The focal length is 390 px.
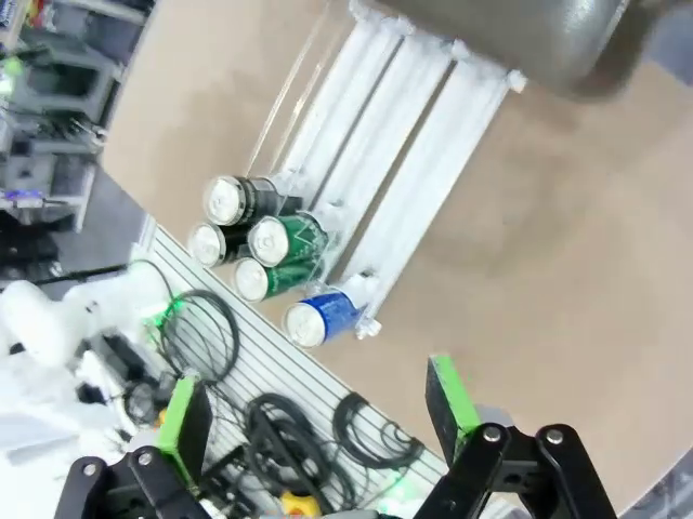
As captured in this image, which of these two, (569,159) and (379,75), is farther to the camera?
(379,75)

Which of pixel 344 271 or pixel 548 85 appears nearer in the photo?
pixel 548 85

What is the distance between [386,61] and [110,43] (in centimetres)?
261.2

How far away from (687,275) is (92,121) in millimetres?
2751

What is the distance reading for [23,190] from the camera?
2355 millimetres

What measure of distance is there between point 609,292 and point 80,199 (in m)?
2.872

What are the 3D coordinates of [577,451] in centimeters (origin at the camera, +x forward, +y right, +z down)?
(8.3, 6.0, 4.8)

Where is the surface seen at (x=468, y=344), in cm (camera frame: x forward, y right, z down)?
(47.5, 15.2, 9.7)

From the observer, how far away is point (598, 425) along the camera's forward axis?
410mm

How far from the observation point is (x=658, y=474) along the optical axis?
0.369 meters

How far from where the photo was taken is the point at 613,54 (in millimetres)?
345

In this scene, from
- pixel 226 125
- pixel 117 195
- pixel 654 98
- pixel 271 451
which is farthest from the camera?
pixel 117 195

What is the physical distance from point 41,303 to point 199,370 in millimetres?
418

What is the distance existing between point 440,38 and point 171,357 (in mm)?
909

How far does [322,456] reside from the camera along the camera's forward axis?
0.742 m

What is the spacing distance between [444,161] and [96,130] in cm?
241.0

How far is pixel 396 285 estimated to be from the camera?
0.506m

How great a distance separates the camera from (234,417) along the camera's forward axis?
863mm

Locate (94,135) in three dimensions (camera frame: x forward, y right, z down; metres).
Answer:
(2.012, -1.583, -0.827)

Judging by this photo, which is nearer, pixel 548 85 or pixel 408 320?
pixel 548 85

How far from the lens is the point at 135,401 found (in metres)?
0.962

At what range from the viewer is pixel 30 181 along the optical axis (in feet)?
7.814

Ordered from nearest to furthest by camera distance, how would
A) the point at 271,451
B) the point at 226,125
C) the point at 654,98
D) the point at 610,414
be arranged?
the point at 654,98 → the point at 610,414 → the point at 226,125 → the point at 271,451
